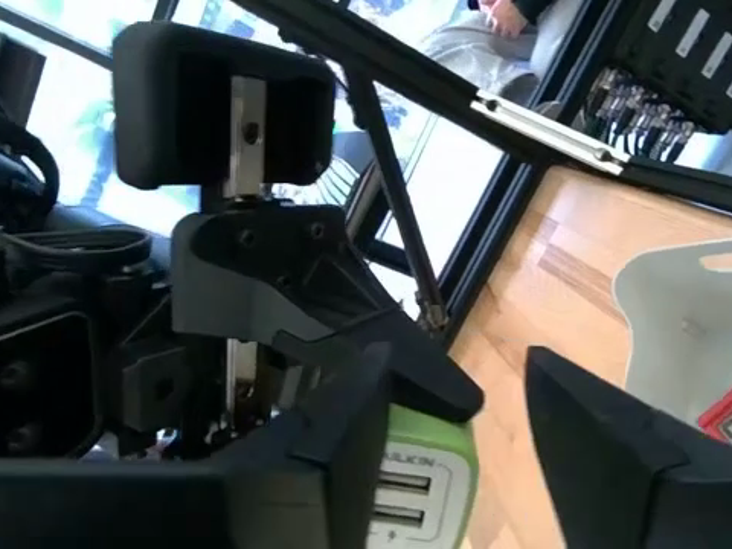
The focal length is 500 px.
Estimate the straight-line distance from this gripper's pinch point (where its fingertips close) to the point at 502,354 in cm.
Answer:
39.2

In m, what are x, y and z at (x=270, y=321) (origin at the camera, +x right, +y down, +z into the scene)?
(-0.024, 0.012, 0.127)

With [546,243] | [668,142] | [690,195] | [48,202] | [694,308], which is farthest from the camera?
[668,142]

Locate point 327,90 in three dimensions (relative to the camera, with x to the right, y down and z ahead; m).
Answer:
(-0.012, -0.057, 0.154)

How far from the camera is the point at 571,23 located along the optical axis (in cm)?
52.8

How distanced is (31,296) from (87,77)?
287.9cm

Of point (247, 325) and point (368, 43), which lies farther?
point (368, 43)

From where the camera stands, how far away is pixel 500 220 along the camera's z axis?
53.2 cm

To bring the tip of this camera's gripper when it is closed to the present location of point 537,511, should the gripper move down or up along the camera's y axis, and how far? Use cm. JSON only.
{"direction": "down", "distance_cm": 16.4}

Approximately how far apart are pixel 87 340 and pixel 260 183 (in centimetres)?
6.5

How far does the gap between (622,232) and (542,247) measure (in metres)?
0.10

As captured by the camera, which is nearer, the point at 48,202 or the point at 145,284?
the point at 145,284

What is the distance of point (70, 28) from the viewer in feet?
8.66

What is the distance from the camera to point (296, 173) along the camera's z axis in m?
0.16

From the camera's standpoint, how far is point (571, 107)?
19.40 inches

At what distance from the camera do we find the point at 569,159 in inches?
18.81

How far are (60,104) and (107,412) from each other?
2.90 m

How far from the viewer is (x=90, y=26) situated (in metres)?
2.62

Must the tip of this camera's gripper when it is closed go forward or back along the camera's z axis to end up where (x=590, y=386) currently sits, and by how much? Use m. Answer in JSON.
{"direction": "back", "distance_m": 0.029}

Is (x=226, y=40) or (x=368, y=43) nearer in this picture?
(x=226, y=40)

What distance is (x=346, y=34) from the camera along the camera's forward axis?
1.415ft

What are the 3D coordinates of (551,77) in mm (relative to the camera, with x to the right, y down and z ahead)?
(202, -215, 522)

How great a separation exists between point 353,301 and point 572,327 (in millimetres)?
323

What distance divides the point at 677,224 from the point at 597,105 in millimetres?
215

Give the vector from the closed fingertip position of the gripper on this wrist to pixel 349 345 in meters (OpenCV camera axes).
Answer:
(-0.024, -0.003, 0.010)

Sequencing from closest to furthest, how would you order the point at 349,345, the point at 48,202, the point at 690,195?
the point at 349,345 → the point at 48,202 → the point at 690,195

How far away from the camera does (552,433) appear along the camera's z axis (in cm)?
8.5
